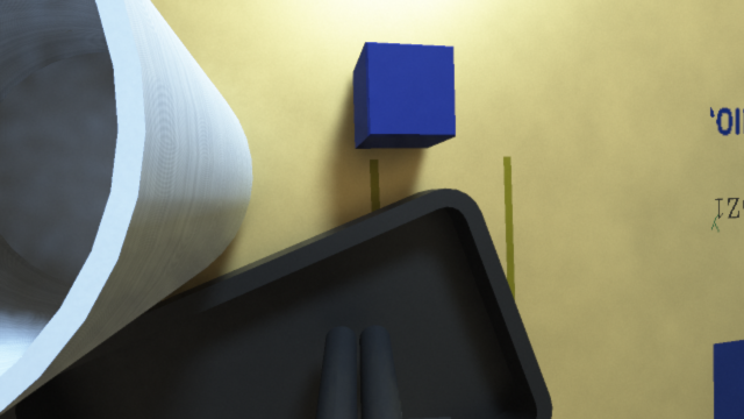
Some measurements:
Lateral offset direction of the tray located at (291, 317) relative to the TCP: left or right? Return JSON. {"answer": "left"}
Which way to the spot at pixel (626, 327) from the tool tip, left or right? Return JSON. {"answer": "right"}
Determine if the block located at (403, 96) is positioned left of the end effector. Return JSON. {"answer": false}
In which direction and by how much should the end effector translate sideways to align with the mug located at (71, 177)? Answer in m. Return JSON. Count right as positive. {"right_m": -0.100}
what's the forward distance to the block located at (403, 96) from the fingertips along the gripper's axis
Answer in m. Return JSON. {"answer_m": 0.008}
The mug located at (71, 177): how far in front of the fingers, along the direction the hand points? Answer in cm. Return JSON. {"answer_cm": 1.2}
